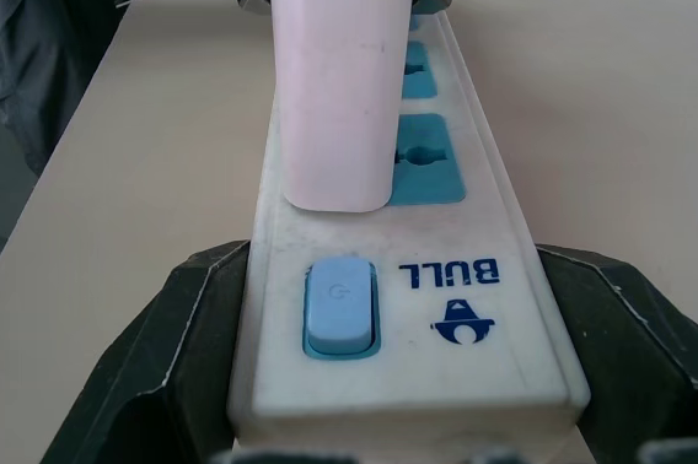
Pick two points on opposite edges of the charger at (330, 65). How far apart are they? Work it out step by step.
Actual size ≈ 2.2 cm
Edge pixels: (275, 65), (404, 65)
Apparent size = 404 - 275 = 129 px
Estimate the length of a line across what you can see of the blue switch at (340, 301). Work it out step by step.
Actual size ≈ 1.8 cm
Edge pixels: (340, 257), (340, 359)
Apparent size = 359 - 257 = 102 px
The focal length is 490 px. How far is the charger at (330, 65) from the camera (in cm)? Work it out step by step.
Distance = focal length * actual size / apparent size = 490 * 2.2 / 129 = 8.4 cm
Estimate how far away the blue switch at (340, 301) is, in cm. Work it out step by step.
Distance = focal length * actual size / apparent size = 490 * 1.8 / 102 = 8.6 cm
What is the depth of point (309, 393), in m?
0.072
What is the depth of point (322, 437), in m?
0.074
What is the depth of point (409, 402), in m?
0.073
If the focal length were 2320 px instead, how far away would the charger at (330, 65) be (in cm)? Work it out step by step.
Distance = focal length * actual size / apparent size = 2320 * 2.2 / 129 = 39.6 cm
